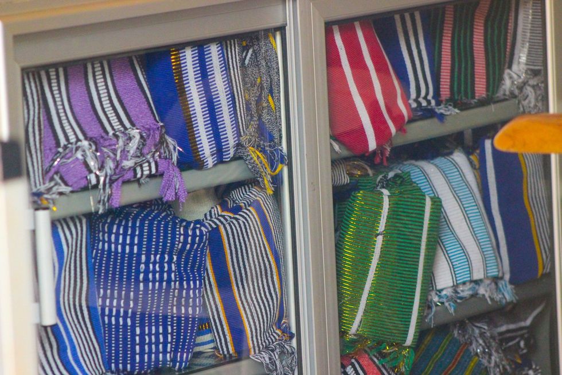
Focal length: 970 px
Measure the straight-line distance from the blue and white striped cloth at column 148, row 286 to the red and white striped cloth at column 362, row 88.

Just about 1.9ft.

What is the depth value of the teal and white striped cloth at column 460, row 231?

The camera is 7.0ft from the teal and white striped cloth at column 460, row 231.

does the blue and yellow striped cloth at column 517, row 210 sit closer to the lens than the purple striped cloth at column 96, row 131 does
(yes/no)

no

